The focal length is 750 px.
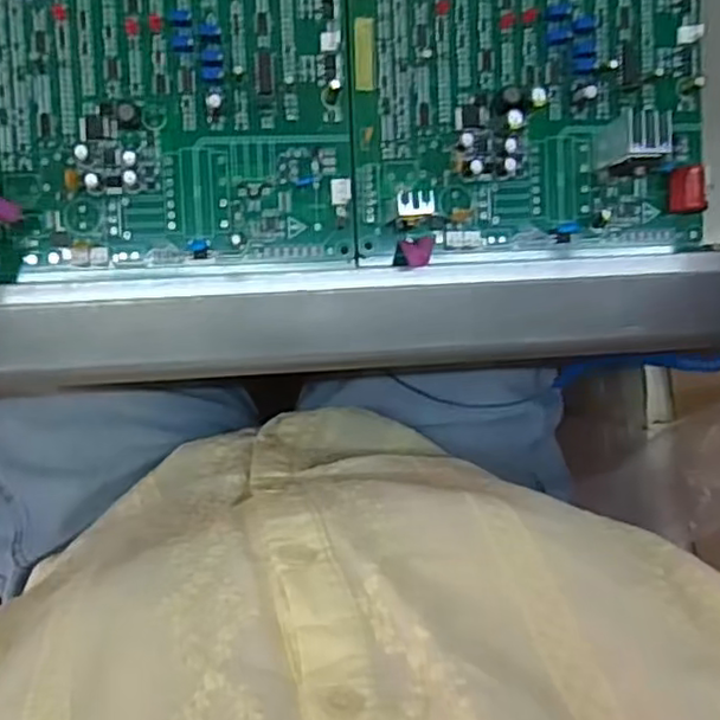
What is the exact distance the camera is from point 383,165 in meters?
0.373

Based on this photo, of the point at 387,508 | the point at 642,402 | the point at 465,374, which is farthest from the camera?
the point at 642,402

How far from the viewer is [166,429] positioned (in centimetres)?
52.1

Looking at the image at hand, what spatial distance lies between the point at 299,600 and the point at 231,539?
55 millimetres

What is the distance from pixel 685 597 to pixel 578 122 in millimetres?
234

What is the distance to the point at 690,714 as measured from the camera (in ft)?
0.735

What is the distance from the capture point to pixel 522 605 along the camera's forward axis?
263 mm

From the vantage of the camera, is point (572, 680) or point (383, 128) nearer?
point (572, 680)

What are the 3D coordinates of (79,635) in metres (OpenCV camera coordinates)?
(-0.101, 0.099, 0.262)

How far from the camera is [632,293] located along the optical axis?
0.387 m

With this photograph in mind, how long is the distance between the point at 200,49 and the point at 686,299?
27.0 centimetres

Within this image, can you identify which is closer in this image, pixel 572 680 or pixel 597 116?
pixel 572 680

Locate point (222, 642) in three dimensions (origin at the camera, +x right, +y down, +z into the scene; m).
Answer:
(-0.048, 0.097, 0.255)

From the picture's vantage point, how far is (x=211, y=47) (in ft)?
1.160

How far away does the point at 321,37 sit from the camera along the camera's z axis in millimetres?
364

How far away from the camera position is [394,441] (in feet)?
1.642

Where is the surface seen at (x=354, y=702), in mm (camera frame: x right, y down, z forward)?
(-2, 106, 232)

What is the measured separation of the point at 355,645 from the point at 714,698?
10.8 cm

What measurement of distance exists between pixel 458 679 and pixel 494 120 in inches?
10.38

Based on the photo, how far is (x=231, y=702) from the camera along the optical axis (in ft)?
0.774

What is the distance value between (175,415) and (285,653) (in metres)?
0.302

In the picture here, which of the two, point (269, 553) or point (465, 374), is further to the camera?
point (465, 374)

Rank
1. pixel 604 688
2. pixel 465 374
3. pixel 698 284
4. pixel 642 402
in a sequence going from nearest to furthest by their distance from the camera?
pixel 604 688 → pixel 698 284 → pixel 465 374 → pixel 642 402
